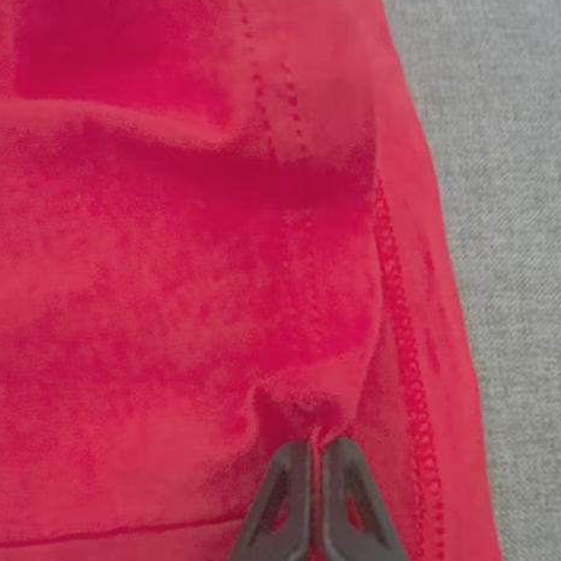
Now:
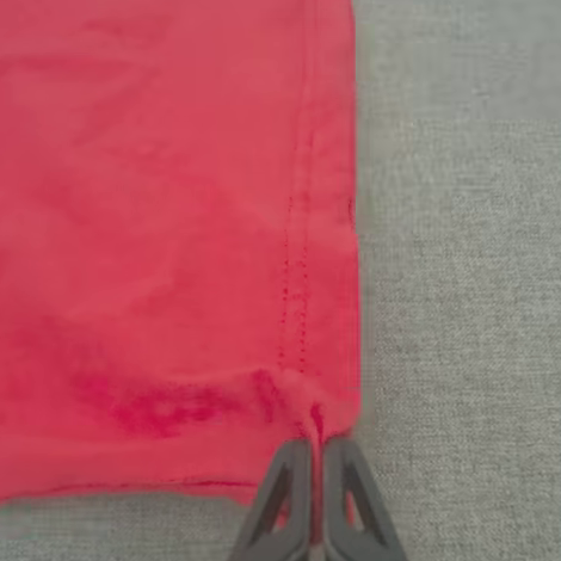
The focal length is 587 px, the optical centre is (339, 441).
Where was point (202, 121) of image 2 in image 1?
out of view
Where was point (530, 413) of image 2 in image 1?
out of view
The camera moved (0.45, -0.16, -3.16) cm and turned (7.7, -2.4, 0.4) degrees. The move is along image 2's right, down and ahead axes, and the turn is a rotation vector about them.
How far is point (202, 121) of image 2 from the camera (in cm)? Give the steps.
Match in image 1: out of view, so can't triangulate
Depth ≈ 19.2 cm
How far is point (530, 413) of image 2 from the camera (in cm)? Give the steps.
Match in image 1: out of view, so can't triangulate
Depth ≈ 15.7 cm
